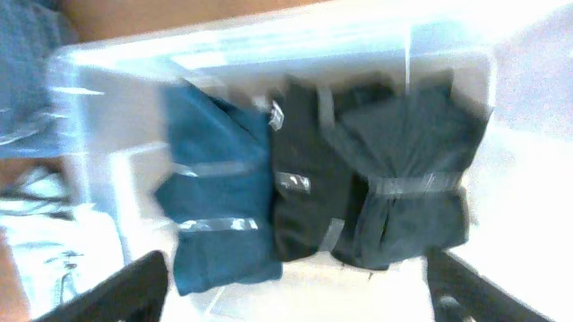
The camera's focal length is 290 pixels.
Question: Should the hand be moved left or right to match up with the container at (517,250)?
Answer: right

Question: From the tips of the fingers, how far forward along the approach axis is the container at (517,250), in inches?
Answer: 6.1 inches

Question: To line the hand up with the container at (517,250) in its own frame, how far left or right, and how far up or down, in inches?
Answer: right: 9.2 inches, down: 5.2 inches

